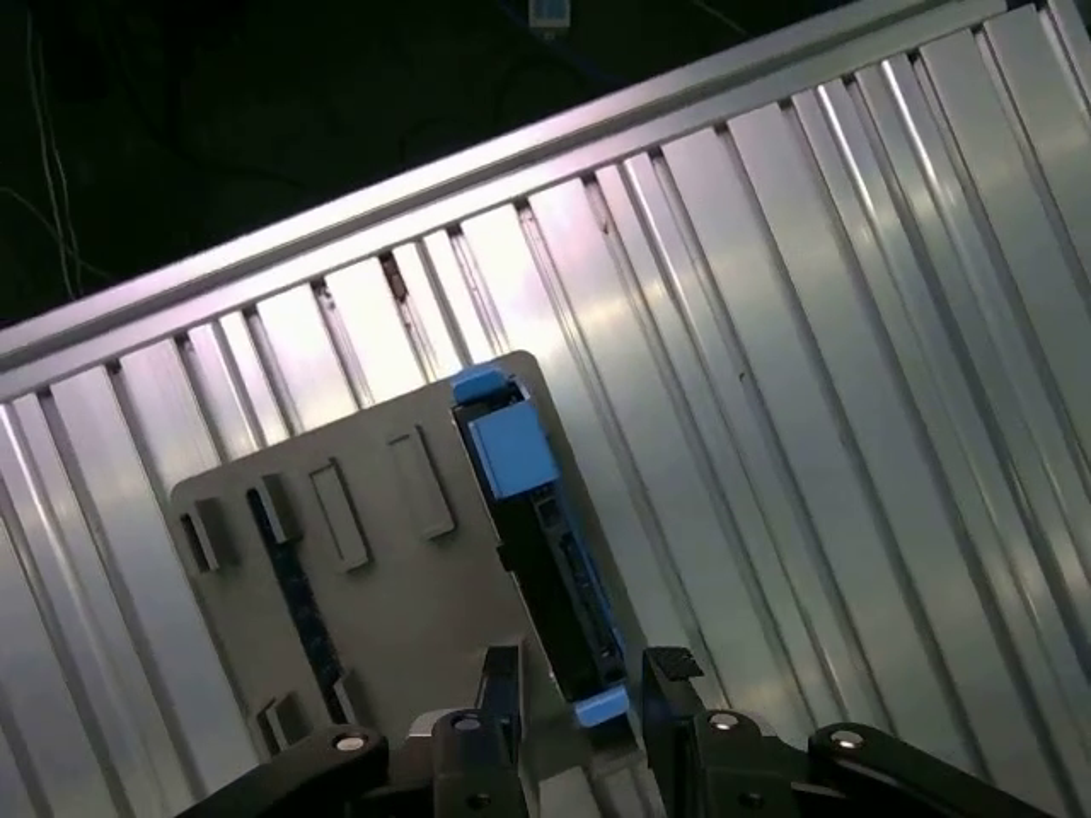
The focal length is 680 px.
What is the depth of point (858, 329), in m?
0.376
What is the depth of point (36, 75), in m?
1.190
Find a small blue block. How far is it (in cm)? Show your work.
Location: (508, 438)
Opposite edges: (499, 411), (528, 490)
Size in the image = √((528 − 499)² + (490 − 411)²) = 84 px
Physical size ≈ 2.6 cm
Depth = focal length × physical size / size in the image = 680 × 2.6 / 84 = 21.0 cm
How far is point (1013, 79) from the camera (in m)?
0.381
